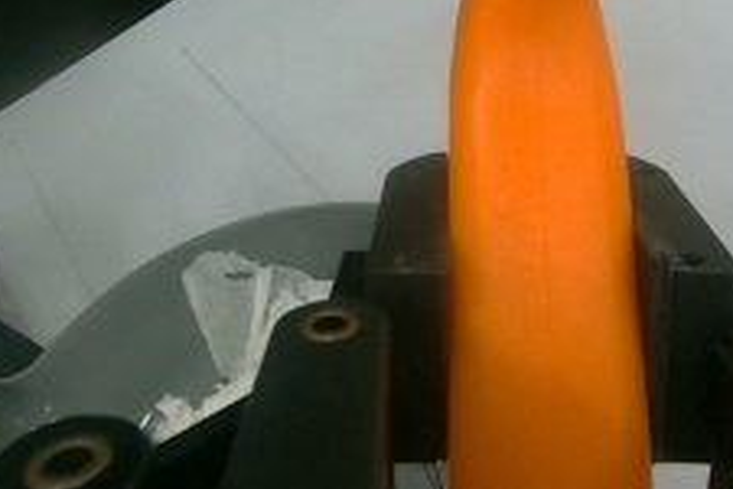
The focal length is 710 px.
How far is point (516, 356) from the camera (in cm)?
7.9
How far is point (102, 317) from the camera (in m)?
0.23
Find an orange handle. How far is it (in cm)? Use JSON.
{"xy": [548, 379], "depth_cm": 7.8}
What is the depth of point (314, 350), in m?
0.07
